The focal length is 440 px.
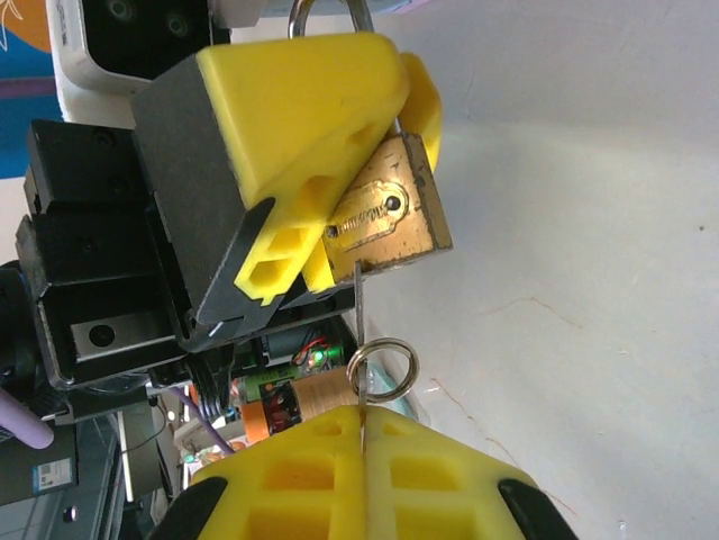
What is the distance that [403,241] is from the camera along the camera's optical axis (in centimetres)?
9.0

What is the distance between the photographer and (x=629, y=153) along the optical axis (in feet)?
0.300

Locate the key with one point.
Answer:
(360, 321)

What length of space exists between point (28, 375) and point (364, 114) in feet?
0.527

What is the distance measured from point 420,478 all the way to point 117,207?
103 millimetres

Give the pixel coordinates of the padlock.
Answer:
(387,218)

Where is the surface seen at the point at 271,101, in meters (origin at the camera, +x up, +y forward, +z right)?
(0.031, 0.082, -0.016)

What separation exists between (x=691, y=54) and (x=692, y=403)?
66 millimetres

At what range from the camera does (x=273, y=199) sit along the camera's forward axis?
0.084 m

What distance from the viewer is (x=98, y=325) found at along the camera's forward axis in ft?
0.369

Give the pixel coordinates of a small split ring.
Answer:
(383, 372)

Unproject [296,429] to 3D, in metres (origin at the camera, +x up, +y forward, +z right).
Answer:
(-0.029, 0.080, -0.011)

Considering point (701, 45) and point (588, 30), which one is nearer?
point (701, 45)

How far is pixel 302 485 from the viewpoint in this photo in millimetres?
72

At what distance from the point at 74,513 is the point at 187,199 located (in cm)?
510.1

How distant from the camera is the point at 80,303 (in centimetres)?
11.3

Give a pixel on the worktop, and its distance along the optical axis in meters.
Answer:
[584, 224], 0.107 meters

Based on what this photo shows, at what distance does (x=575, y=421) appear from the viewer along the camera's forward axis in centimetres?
12.4

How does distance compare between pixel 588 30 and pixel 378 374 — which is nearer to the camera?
pixel 588 30

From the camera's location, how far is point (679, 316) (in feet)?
0.288
